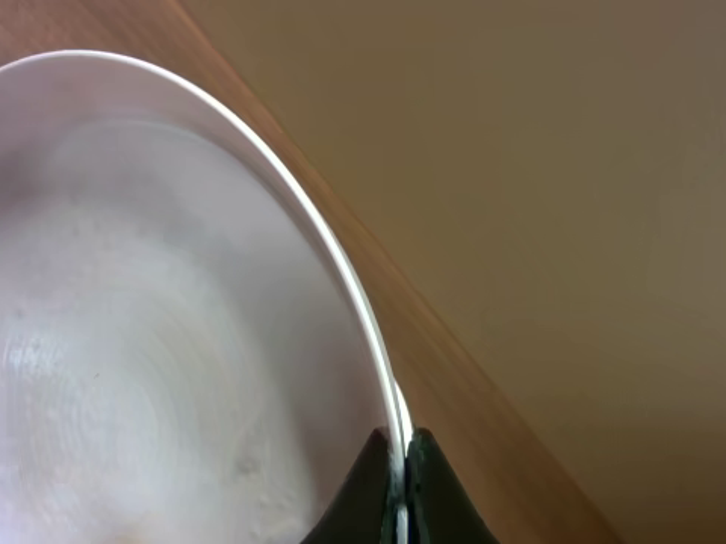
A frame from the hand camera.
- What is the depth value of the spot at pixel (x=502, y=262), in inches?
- Approx. 21.0 in.
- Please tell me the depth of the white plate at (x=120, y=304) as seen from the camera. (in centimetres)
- Approx. 13.4 cm.
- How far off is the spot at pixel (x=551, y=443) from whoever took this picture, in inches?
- Approx. 26.9 in.
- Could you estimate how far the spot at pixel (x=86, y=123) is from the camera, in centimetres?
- Approx. 12.6 cm.
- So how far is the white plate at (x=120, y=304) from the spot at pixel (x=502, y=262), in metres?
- Approx. 0.456 m.
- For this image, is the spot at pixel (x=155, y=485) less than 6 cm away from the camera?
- No.
